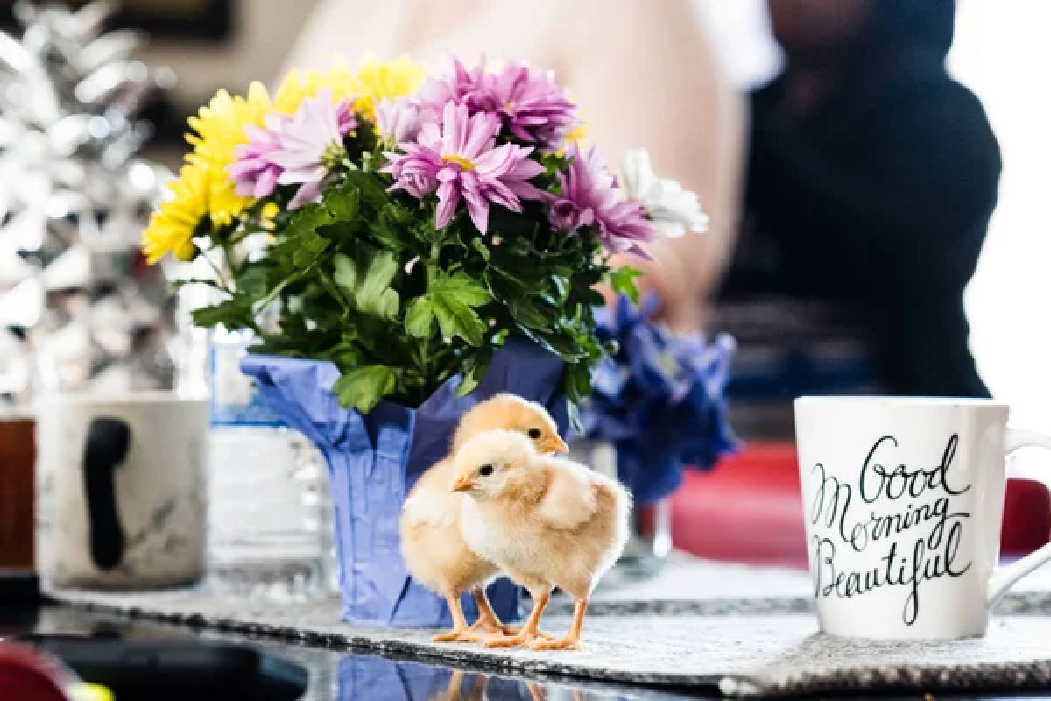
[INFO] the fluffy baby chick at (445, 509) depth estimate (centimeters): 92
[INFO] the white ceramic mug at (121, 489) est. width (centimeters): 9
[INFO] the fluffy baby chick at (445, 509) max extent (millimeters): 106
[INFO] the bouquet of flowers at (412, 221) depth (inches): 37
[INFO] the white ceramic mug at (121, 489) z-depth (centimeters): 114
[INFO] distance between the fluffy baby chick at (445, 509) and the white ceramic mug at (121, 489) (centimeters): 28
